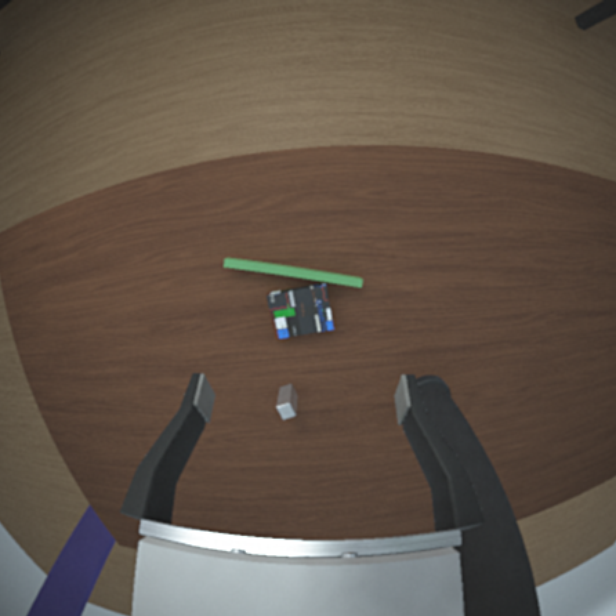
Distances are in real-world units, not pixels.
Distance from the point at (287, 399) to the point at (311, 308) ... 0.149 meters
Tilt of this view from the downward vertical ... 14 deg
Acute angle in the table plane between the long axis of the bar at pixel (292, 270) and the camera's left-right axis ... 9 deg
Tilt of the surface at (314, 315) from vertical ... 90 deg
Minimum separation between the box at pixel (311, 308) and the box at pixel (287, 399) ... 0.091 meters
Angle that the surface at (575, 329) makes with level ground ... 0 deg
